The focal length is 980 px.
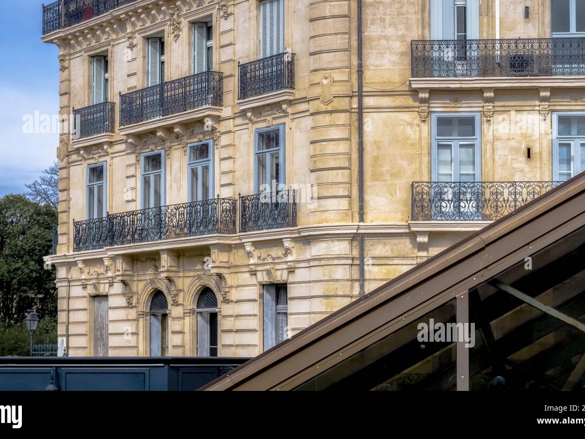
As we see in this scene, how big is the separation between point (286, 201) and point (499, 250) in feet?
72.4

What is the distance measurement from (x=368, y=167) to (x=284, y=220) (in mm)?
2853

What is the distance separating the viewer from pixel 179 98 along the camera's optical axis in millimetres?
30704

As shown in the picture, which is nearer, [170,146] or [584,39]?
[584,39]

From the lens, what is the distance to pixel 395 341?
5084 millimetres

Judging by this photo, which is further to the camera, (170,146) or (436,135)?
(170,146)

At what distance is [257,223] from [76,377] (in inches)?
748

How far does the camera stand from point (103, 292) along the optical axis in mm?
33599

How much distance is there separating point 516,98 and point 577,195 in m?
21.4

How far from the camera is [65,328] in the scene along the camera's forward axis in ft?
117

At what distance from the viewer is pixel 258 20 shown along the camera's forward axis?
1132 inches

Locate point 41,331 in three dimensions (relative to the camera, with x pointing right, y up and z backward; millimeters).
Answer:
(-11737, -5219, -45577)

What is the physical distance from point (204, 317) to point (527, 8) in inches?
511

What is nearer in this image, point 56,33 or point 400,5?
point 400,5

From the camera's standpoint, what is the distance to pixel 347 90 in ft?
85.4

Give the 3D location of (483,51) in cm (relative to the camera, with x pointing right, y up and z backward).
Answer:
(504, 443, -2572)

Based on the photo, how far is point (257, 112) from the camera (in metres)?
28.2

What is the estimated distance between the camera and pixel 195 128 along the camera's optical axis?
1198 inches

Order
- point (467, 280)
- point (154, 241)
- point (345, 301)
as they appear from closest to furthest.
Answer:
point (467, 280) → point (345, 301) → point (154, 241)

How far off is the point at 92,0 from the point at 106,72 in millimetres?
2606

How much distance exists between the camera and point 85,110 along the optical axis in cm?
3497

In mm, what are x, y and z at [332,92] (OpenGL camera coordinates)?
(1071, 3399, -26098)

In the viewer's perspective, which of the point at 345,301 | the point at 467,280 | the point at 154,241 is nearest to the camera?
the point at 467,280
